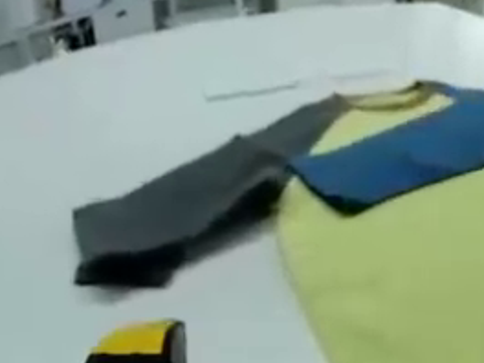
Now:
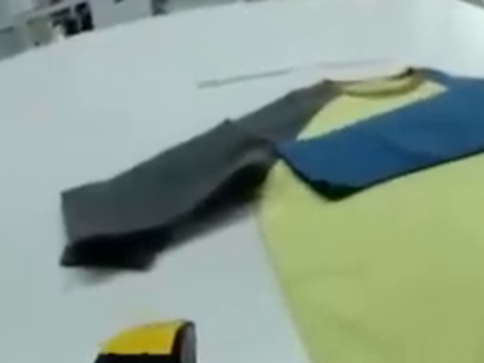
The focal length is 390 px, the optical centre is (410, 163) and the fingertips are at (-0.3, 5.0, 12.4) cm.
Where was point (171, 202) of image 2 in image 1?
[185, 219]
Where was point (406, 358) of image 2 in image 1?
out of view
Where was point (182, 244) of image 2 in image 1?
[198, 262]
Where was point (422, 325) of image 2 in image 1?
[442, 335]
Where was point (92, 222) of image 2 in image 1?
[106, 240]
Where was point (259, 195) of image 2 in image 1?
[275, 211]
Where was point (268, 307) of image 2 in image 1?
[288, 321]
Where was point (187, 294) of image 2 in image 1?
[205, 310]
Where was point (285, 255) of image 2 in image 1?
[303, 271]
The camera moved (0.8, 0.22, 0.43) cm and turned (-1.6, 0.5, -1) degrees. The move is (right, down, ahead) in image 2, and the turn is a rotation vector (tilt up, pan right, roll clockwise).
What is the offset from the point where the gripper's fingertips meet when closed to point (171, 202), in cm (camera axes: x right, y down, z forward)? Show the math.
Same point in image 1: (185, 219)
Lens distortion: too large to triangulate
Estimated depth ≈ 26.3 cm
Right of the camera ≈ -18.8 cm
Down from the camera ≈ 3.1 cm
From the fingertips = (right, down, depth) - fingertips = (-18.8, 3.1, 26.3) - (-0.3, 5.0, 12.4) = (-18.5, -1.9, 13.9) cm
Would the fingertips close on that exact spot? no
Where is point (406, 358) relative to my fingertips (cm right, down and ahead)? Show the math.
Same point in image 1: out of view, so can't triangulate
Estimated depth ≈ 18.8 cm
Right of the camera ≈ -0.2 cm
Down from the camera ≈ 10.3 cm
From the fingertips = (right, down, depth) - fingertips = (-0.2, 10.3, 18.8) - (-0.3, 5.0, 12.4) = (0.1, 5.3, 6.4) cm
Would the fingertips close on that exact spot? no
